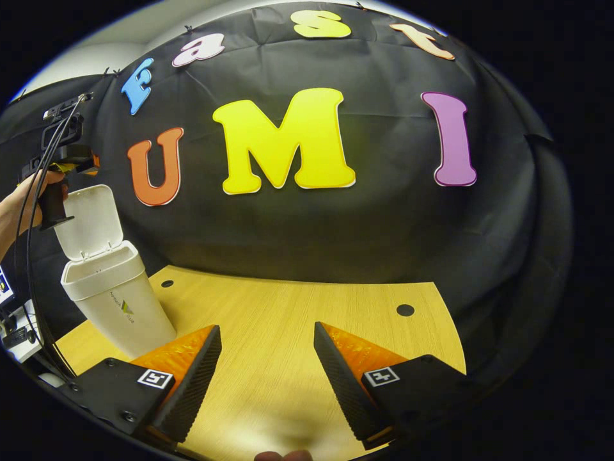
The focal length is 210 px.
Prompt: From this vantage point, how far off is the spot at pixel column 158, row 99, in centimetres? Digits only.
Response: 44.5

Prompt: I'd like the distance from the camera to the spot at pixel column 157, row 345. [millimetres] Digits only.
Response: 315

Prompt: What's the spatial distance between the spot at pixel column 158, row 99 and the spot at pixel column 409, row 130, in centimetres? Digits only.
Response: 81.8

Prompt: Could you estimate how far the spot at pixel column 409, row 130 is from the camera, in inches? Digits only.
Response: 16.1

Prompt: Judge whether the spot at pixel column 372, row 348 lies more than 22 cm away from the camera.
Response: no

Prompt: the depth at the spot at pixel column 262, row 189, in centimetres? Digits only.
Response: 51.5

